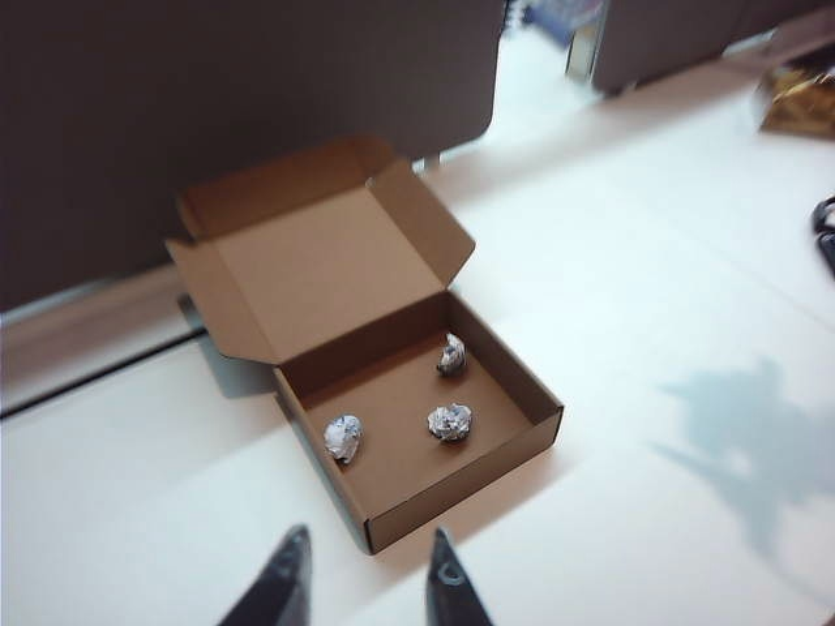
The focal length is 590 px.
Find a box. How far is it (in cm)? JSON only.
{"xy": [322, 260], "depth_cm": 64.4}
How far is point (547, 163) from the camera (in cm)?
89.7
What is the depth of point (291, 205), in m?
0.684
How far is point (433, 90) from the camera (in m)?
0.784
